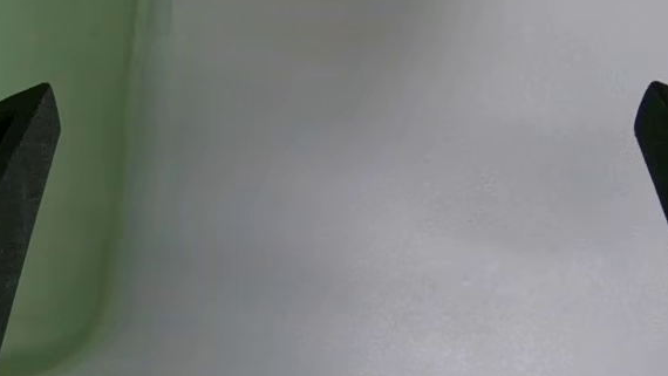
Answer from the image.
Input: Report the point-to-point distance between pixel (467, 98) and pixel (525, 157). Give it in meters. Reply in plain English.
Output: Pixel (467, 98) and pixel (525, 157) are 0.025 m apart.
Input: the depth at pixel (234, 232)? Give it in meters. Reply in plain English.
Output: The depth of pixel (234, 232) is 0.234 m.
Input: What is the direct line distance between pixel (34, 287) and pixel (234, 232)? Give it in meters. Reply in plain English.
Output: The distance from pixel (34, 287) to pixel (234, 232) is 0.065 m.
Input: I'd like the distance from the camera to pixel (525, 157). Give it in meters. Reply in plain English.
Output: Looking through the camera, pixel (525, 157) is about 0.232 m away.
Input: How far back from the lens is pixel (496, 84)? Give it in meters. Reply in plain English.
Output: Looking through the camera, pixel (496, 84) is about 0.228 m away.
